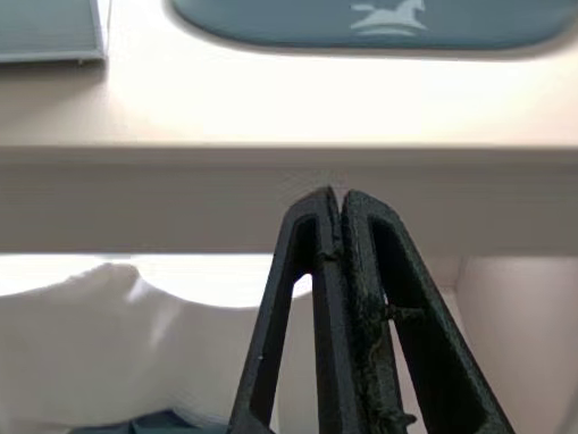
Checking: how far is the blue tray located at (384, 17) from my camera right now? Measure in cm. -> ~54.3 centimetres
Checking: how far is the spot at pixel (187, 76) from my camera right now? Measure in cm. -> ~51.5 centimetres
Checking: how far is the spot at pixel (35, 250) from my camera right now? Measure in cm. -> ~50.9 centimetres
Checking: how far is the spot at pixel (130, 174) from my camera right now? Measure in cm. -> ~46.4 centimetres
Checking: how far is the spot at pixel (317, 76) from my camera right now? Measure in cm. -> ~52.2 centimetres
Checking: how far is the spot at pixel (59, 19) from my camera right now? Measure in cm. -> ~48.5 centimetres
